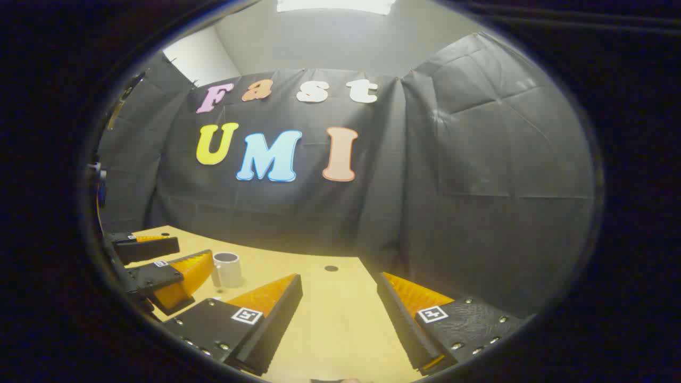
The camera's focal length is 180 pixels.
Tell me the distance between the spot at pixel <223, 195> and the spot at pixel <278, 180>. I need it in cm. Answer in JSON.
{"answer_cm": 34.3}
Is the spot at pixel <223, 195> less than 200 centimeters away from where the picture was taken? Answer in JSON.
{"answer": true}
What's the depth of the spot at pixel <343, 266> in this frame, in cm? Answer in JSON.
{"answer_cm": 58.2}
